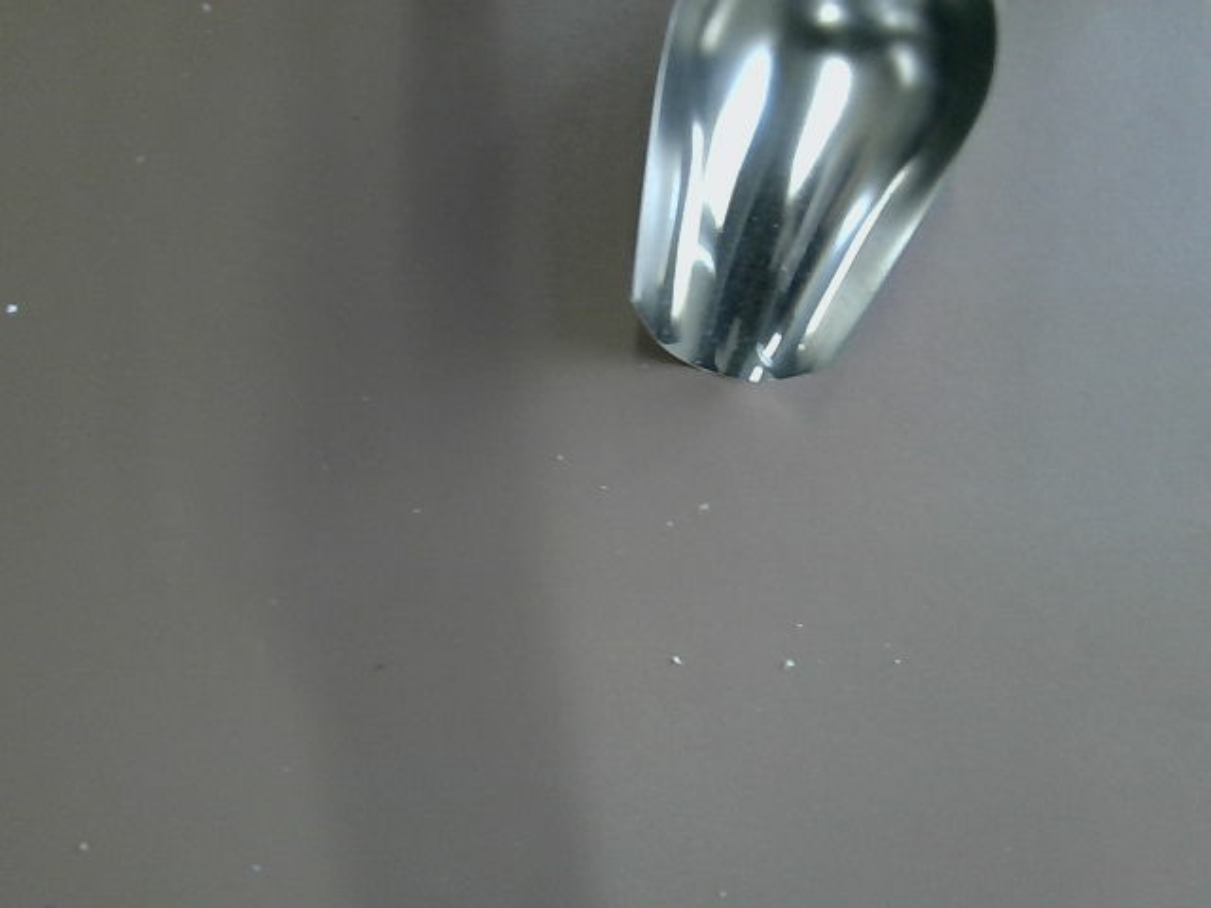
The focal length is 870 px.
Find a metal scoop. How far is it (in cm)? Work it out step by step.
Location: (814, 122)
Edges: (648, 163), (932, 198)
Size in pixels = sqrt((932 - 648)^2 + (198 - 163)^2) = 286 px
Actual size ≈ 8.9 cm
Depth = focal length * actual size / size in pixels = 870 * 8.9 / 286 = 27.1 cm
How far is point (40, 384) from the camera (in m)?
0.314
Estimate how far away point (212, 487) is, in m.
0.314
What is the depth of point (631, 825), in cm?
31.6
